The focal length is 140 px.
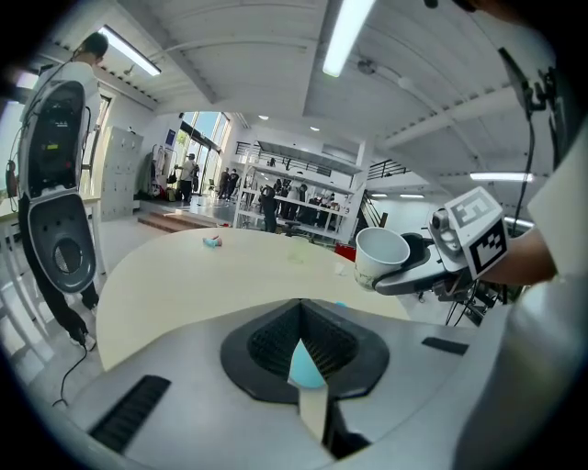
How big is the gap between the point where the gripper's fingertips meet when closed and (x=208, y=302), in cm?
27.4

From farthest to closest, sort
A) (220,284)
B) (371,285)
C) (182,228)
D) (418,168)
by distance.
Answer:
(418,168), (182,228), (220,284), (371,285)

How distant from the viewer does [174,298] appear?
22.7cm

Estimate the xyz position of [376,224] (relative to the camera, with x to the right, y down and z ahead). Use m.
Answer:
(3.404, -0.379, 5.506)

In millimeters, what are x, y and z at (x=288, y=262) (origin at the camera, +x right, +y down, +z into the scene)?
(-35, 124, 583)

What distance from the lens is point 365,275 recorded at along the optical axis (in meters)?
0.18

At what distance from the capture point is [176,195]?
3.57 metres

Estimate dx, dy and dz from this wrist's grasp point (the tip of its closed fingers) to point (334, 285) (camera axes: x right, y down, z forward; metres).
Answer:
(0.129, 0.139, 0.366)

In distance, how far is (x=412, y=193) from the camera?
14.309ft

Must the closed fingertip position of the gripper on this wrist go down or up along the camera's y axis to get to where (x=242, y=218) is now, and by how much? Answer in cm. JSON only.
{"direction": "up", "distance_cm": 33.1}

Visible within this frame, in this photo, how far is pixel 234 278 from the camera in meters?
0.37

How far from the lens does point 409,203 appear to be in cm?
471.3

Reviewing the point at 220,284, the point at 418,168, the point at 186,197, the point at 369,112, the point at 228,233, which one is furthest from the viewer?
the point at 186,197

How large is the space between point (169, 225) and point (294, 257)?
2.96 m

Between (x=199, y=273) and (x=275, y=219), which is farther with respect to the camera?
(x=275, y=219)

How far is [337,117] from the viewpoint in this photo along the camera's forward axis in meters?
2.21

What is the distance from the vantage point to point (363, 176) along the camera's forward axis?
2.54m

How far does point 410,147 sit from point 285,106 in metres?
2.75

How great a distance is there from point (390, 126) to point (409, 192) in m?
3.77

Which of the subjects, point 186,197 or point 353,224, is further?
point 186,197

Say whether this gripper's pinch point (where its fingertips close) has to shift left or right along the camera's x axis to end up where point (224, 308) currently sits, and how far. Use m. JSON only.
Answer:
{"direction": "left", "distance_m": 0.166}

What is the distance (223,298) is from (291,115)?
3166mm

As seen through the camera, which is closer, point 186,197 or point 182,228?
point 182,228

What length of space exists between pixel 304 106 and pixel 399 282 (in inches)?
115.60

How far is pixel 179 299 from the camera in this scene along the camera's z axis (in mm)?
232

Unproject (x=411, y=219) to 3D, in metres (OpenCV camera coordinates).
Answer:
(4.507, -0.530, 4.579)

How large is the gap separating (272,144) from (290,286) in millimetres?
2336
